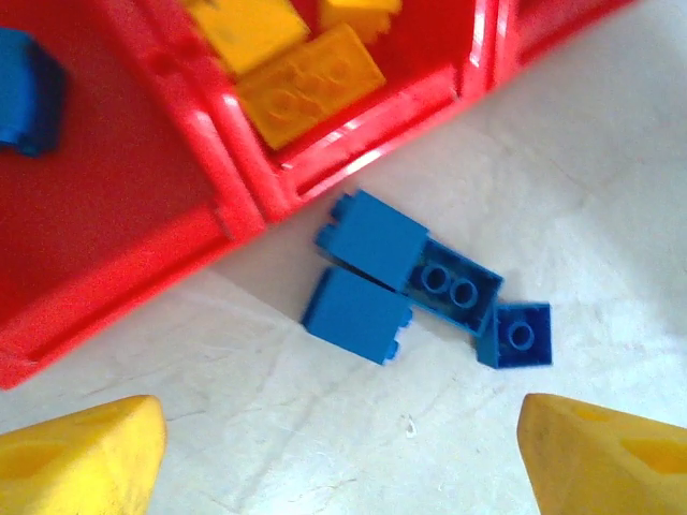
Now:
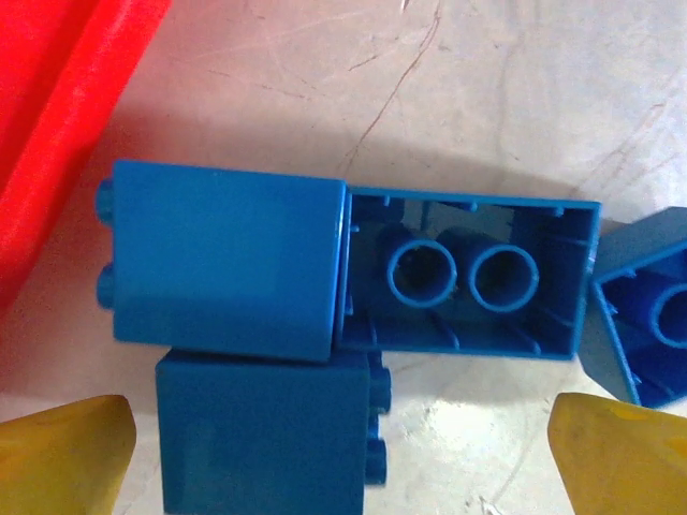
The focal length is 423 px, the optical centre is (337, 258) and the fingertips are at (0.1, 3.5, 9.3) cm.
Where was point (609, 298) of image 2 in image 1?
[497, 317]
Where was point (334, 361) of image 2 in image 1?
[397, 293]
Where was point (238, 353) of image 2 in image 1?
[368, 274]
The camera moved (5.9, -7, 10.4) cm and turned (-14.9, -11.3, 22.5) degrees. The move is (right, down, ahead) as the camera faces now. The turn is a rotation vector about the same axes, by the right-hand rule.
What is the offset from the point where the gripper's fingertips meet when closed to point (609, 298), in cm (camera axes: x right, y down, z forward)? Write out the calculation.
In image 1: (497, 317)
Lens distortion: small
Corrected for the turn = (497, 317) rotated by (14.9, 11.3, -22.5) degrees = (593, 117)
Disparity in y = 117 - 298 = -181 px
Pixels from centre = 117 - 258 = -141 px
Depth = (focal length * move down - pixels from centre * move ahead) / disparity = (423 * (-7) - (-141) * 10.4) / (-181) = (-2961 - (-1466.4)) / (-181) = -1494.6 / (-181) = 8.3 cm
Right of the camera = (x - centre x) * depth / focal length = (609 - 337) * 8.3 / 423 = 5.3 cm
Down from the camera = (y - centre y) * depth / focal length = (298 - 258) * 8.3 / 423 = 0.8 cm
From the fingertips = (right, down, depth) - fingertips = (5.3, 0.8, 8.3) - (0.1, 3.5, 9.3) = (5.2, -2.7, -1.0) cm
Between the fingers? no
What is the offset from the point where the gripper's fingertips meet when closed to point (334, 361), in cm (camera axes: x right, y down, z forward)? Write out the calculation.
In image 1: (397, 293)
Lens distortion: small
Corrected for the turn = (397, 293) rotated by (14.9, 11.3, -22.5) degrees = (473, 139)
Disparity in y = 139 - 361 = -222 px
Pixels from centre = 139 - 258 = -119 px
Depth = (focal length * move down - pixels from centre * move ahead) / disparity = (423 * (-7) - (-119) * 10.4) / (-222) = (-2961 - (-1237.6)) / (-222) = -1723.4 / (-222) = 7.8 cm
Right of the camera = (x - centre x) * depth / focal length = (334 - 337) * 7.8 / 423 = -0.1 cm
Down from the camera = (y - centre y) * depth / focal length = (361 - 258) * 7.8 / 423 = 1.9 cm
From the fingertips = (right, down, depth) - fingertips = (-0.1, 1.9, 7.8) - (0.1, 3.5, 9.3) = (-0.2, -1.6, -1.5) cm
Between the fingers? no
